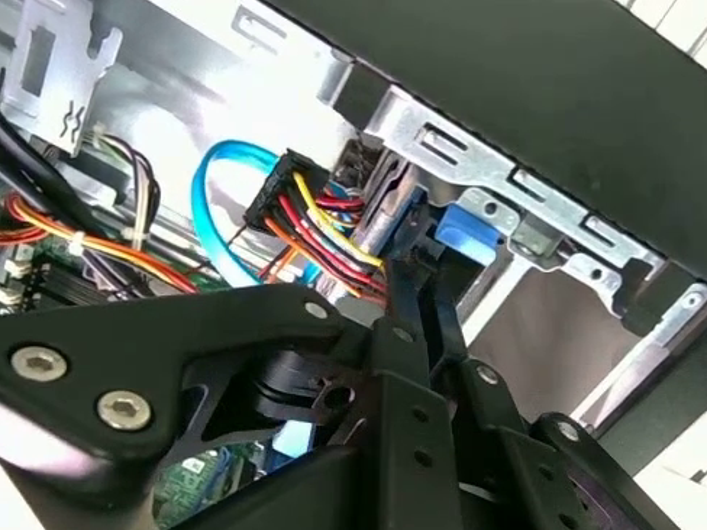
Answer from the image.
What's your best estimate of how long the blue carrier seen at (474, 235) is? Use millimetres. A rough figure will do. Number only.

16

